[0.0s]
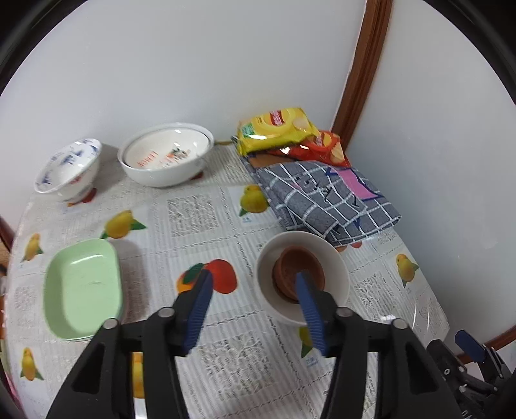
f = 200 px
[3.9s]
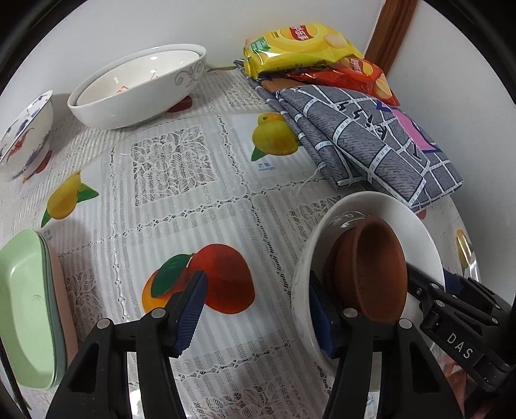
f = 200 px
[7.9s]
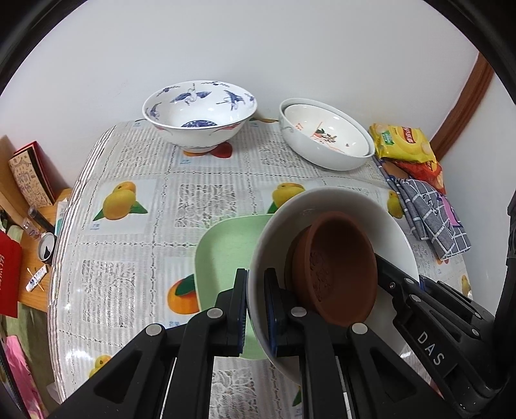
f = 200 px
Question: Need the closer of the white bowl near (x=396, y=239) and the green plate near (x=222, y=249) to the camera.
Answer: That's the white bowl.

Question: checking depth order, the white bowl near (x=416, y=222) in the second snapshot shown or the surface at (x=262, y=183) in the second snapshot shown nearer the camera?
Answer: The nearer one is the white bowl near (x=416, y=222) in the second snapshot shown.

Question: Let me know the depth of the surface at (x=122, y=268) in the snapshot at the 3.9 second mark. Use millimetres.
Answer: It's 128 millimeters away.

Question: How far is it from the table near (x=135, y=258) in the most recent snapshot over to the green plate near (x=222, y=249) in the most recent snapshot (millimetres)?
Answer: Roughly 108 millimeters.

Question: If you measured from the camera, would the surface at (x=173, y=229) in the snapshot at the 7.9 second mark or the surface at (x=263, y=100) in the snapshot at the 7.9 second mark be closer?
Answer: The surface at (x=173, y=229) in the snapshot at the 7.9 second mark, by the look of it.

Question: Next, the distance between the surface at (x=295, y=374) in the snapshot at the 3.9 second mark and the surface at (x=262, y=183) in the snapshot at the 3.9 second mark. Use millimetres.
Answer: About 160 millimeters.

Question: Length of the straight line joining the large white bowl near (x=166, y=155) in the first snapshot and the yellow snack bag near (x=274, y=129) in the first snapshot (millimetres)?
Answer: Around 251 millimeters.

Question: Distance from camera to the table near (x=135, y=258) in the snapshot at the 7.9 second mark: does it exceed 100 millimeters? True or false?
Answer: True.

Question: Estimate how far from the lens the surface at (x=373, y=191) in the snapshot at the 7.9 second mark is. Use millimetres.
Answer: Roughly 332 millimeters from the viewpoint.

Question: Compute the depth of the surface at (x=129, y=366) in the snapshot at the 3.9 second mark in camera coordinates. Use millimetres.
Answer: I'd estimate 98 millimeters.

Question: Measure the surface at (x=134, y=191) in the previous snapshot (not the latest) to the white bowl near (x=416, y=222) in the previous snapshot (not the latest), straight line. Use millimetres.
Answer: Best guess: 235 millimeters.

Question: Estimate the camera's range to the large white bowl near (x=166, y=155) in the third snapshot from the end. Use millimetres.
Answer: Around 405 millimeters.

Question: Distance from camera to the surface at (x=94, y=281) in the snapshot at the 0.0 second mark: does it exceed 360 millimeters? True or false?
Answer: False.

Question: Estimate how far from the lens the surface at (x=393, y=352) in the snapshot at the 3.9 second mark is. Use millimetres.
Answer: It's about 52 millimeters away.

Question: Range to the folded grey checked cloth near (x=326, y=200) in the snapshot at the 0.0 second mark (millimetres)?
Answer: Estimated at 358 millimeters.

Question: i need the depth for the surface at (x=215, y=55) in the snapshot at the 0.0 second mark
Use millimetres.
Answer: Roughly 318 millimeters from the viewpoint.

